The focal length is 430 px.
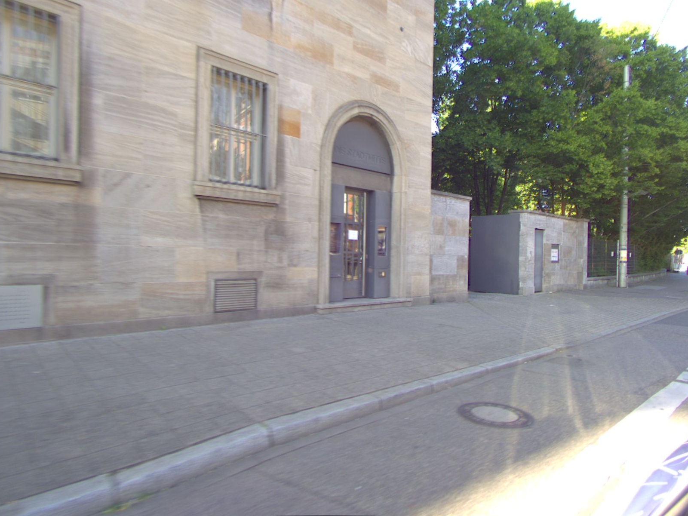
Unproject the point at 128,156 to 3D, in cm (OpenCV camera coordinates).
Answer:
(-327, -148, 633)

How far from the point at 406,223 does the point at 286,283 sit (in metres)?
3.81

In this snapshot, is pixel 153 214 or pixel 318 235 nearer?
pixel 153 214

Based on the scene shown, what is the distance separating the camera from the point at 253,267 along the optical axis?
7.88 metres

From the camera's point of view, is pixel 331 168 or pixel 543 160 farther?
pixel 543 160

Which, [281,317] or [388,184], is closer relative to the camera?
[281,317]

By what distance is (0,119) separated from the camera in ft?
18.0

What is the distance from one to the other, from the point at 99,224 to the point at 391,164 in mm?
6894

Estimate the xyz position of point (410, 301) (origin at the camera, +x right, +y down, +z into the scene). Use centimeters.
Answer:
(164, 104, 1073)

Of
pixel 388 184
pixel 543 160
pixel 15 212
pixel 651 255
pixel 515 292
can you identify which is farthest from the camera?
pixel 651 255

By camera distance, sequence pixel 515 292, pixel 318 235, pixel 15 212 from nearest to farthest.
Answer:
1. pixel 15 212
2. pixel 318 235
3. pixel 515 292

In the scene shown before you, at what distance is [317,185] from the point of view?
8866 mm

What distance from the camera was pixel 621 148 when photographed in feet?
67.5

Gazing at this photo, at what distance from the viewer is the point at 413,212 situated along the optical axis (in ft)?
36.1

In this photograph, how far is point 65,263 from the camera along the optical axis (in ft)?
19.0

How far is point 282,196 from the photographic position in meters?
8.31

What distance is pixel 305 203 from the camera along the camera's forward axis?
8.65 metres

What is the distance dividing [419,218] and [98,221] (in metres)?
7.56

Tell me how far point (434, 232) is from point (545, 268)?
7775mm

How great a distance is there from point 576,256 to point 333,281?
1461 centimetres

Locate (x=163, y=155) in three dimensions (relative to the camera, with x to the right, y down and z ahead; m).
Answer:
(-2.89, -1.58, 6.69)

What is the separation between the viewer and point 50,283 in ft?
18.7

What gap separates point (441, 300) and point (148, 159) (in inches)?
338
